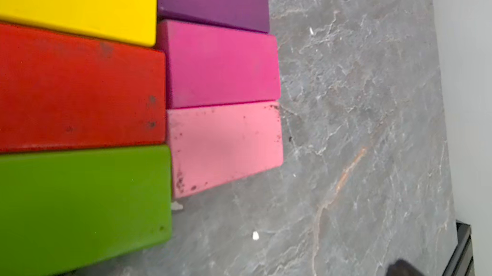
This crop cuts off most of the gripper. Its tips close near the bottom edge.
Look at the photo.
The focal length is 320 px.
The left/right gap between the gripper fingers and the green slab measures 5.0 cm left.
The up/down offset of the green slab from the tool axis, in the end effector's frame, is 2.8 cm up.
